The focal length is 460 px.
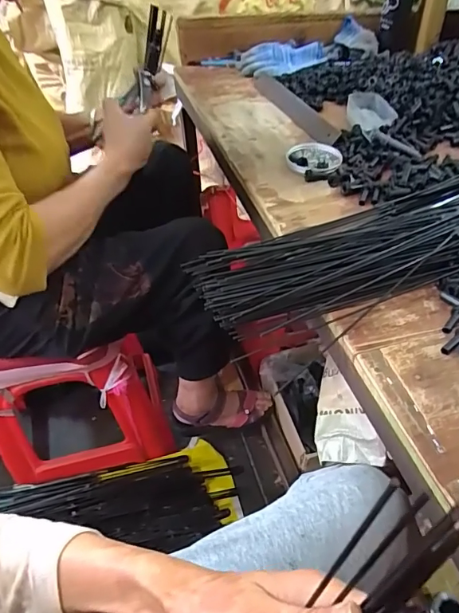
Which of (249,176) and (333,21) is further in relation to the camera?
(333,21)

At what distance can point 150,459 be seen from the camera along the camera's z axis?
1105 millimetres

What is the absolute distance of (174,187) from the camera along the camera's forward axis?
1.179 meters

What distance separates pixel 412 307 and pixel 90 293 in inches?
20.30

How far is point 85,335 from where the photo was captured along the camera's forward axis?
0.779 metres

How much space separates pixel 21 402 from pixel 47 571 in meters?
1.117

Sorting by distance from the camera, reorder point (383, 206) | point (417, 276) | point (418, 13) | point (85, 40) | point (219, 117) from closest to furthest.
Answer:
1. point (417, 276)
2. point (383, 206)
3. point (219, 117)
4. point (418, 13)
5. point (85, 40)

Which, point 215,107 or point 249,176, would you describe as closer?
point 249,176

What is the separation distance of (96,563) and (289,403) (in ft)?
2.887

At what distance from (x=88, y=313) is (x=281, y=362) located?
1.816 ft

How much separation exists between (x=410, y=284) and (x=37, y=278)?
18.62 inches

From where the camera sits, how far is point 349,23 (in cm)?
111.3

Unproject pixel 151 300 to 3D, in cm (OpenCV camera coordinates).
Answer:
(-13.0, -0.3, 80.1)

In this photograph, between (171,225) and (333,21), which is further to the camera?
(333,21)

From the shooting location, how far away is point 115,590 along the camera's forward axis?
0.849 ft

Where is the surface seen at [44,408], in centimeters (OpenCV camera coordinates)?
(-53.8, 31.0, 136.0)

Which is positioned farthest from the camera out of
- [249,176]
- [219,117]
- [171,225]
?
[219,117]

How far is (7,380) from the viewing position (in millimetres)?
875

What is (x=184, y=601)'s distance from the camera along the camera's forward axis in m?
0.218

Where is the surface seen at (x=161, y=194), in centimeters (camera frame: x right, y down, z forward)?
(-15.8, -25.7, 118.3)

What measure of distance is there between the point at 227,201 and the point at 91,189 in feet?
1.625

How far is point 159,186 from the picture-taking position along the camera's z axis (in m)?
1.170

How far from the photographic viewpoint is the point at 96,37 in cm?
179.6
